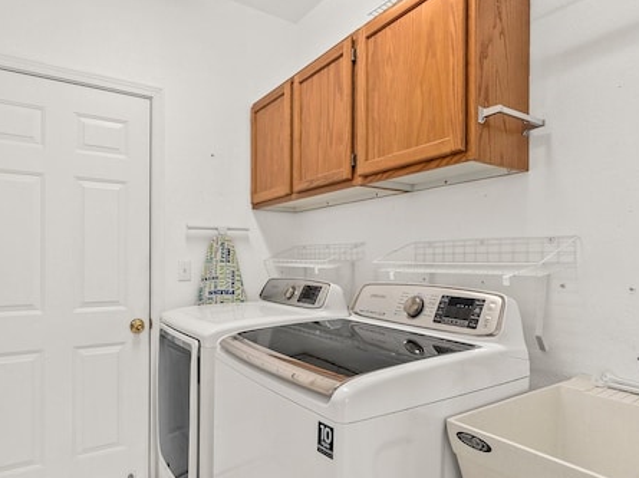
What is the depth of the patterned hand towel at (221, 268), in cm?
238.7
